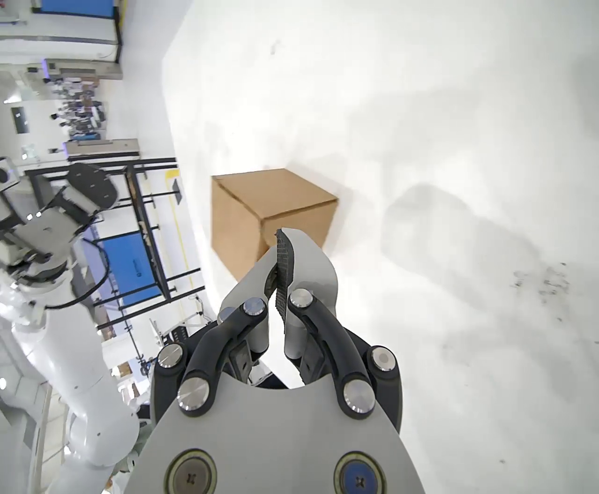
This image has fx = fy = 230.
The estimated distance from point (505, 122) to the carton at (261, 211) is six inches.
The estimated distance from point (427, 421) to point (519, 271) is six inches.
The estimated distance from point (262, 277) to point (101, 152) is one hundred sixty-eight inches.
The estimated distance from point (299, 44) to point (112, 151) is one hundred sixty-two inches.
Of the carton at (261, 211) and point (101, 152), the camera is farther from point (101, 152).
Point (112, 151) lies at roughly one hundred twenty-six inches from the camera.
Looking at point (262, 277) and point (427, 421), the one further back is point (427, 421).
